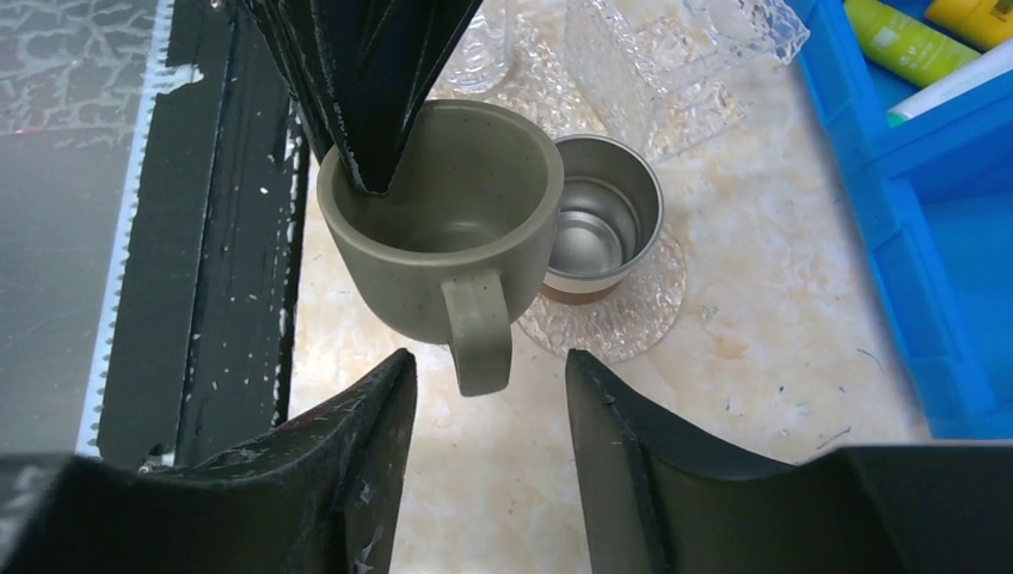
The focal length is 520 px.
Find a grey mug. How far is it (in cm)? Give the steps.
Position in the image: (434, 299)
Edge pixels: (362, 295), (560, 197)
Span in pixels = √((560 - 362)² + (295 - 197)²) = 221 px
True span ≈ 5.8 cm
Depth = focal length · true span / span in pixels = 520 · 5.8 / 221 = 13.6 cm
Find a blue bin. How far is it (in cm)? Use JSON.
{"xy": [926, 170], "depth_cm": 27.6}
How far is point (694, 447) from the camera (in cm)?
7.9
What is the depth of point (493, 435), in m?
0.313
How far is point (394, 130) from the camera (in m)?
0.148
